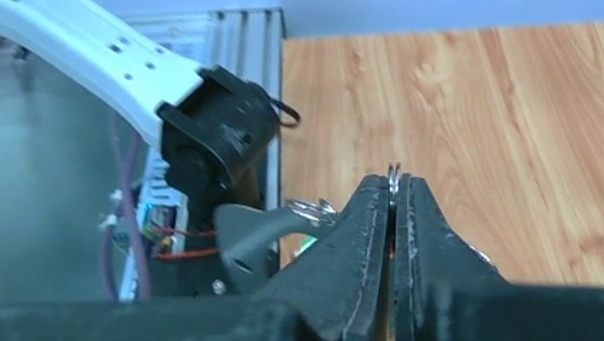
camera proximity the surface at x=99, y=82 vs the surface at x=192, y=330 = surface at x=192, y=330
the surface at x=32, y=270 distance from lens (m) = 0.568
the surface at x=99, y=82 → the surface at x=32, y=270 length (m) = 0.187
